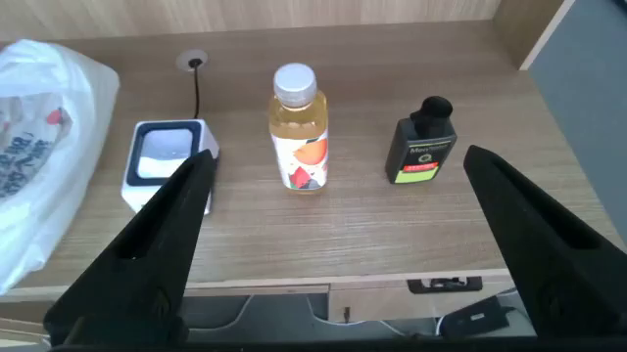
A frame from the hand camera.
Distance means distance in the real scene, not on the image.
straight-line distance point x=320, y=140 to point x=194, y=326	88 cm.
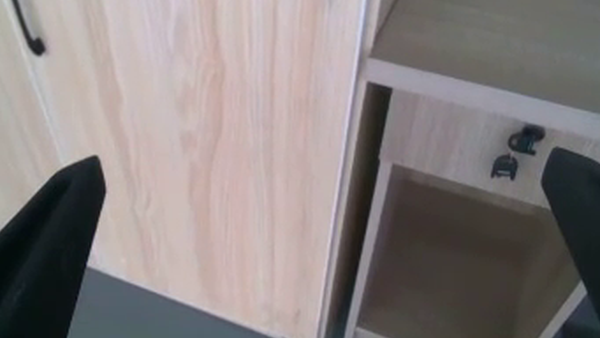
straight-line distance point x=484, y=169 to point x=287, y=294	40 cm.
